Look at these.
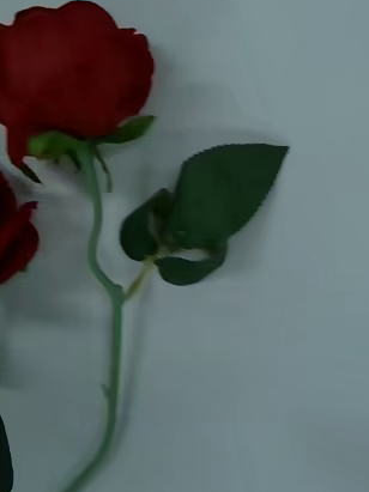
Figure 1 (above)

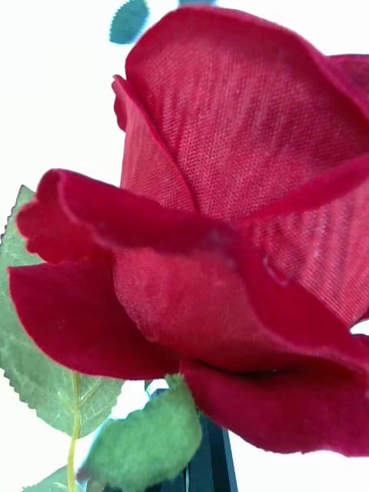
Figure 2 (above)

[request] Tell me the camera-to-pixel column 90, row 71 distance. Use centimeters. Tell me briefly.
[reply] The camera is 27.6 centimeters from pixel column 90, row 71.
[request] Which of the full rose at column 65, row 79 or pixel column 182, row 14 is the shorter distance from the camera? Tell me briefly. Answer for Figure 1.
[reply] The full rose at column 65, row 79, I think.
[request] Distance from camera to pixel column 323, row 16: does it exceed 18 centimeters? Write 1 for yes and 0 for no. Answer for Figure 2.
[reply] 1
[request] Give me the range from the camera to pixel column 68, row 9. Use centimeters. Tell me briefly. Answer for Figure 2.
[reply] It's roughly 26.8 centimeters from the lens.
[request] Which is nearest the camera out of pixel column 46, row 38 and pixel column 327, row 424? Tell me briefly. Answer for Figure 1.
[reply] Pixel column 46, row 38, by the look of it.
